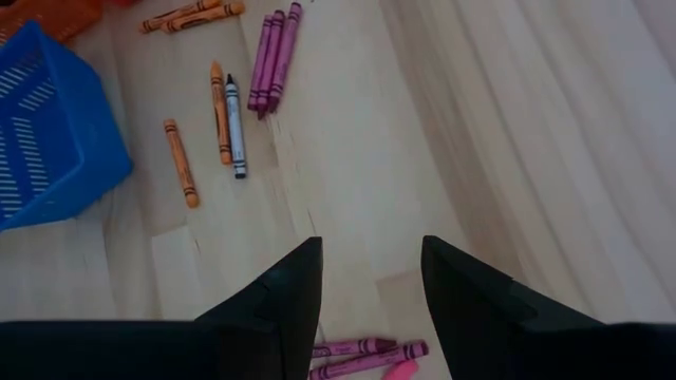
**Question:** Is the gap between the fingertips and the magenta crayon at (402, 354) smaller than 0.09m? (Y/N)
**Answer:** N.

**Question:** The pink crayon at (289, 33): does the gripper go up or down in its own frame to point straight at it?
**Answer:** Up.

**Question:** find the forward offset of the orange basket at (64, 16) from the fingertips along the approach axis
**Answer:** ~0.277m.

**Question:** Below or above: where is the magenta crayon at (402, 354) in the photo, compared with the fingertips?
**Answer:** Below.

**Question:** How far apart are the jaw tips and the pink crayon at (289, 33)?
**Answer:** ~0.224m.

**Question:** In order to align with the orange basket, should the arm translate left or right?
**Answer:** Left.

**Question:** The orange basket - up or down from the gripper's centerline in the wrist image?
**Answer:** Up.

